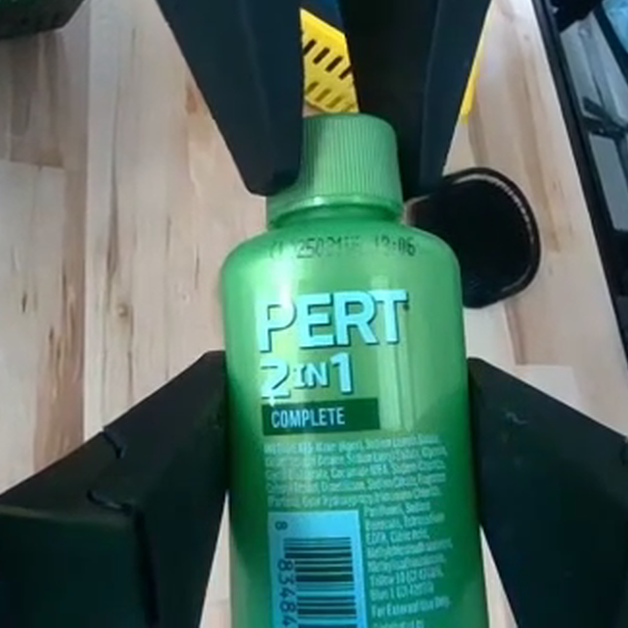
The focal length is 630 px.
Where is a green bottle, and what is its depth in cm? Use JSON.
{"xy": [353, 490], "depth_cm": 8.4}
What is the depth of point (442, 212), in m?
0.33
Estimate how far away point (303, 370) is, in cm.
8.7
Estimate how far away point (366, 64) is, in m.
0.12
